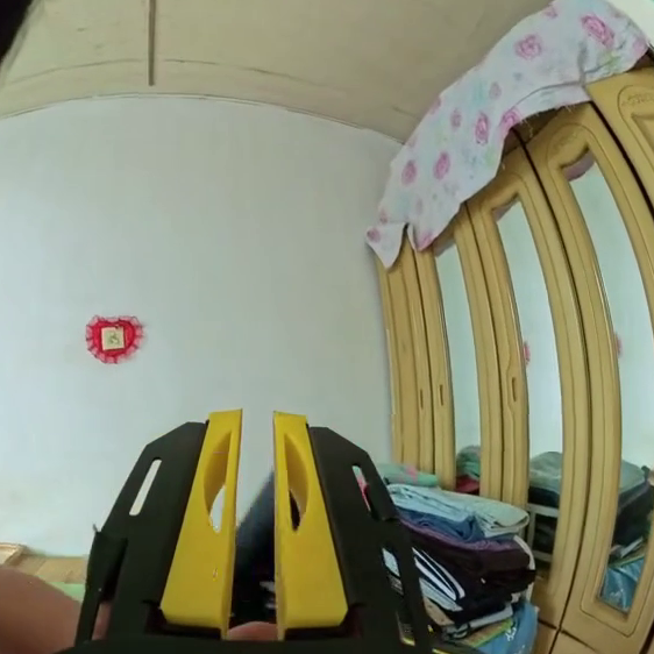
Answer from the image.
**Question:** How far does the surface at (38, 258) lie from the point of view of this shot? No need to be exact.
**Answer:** About 69 inches

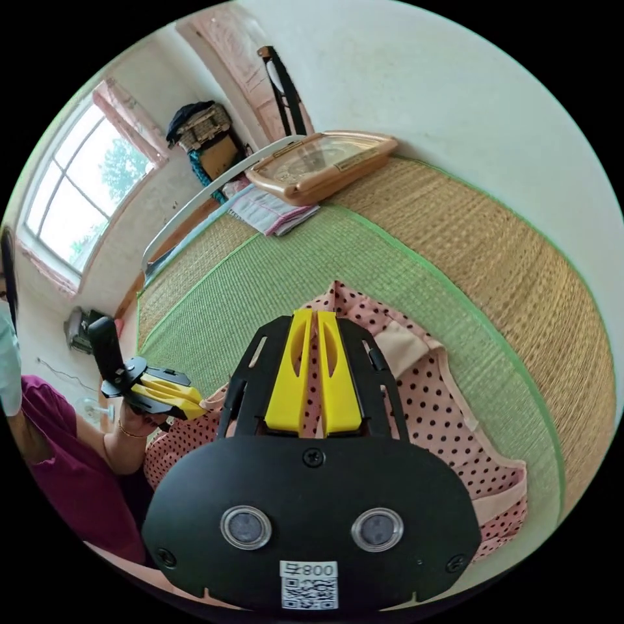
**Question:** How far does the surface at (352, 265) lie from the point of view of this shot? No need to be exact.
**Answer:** About 11 inches

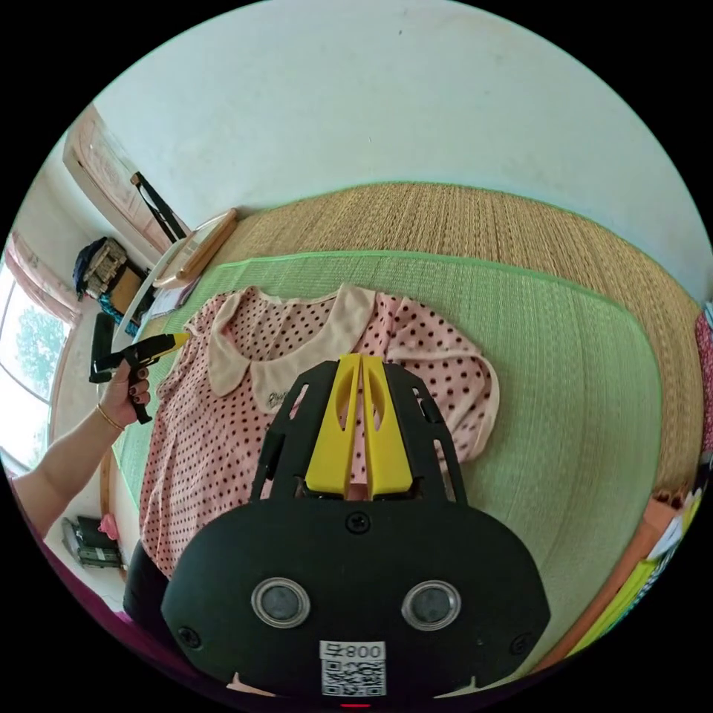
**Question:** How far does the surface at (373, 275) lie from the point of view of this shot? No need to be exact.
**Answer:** About 13 inches

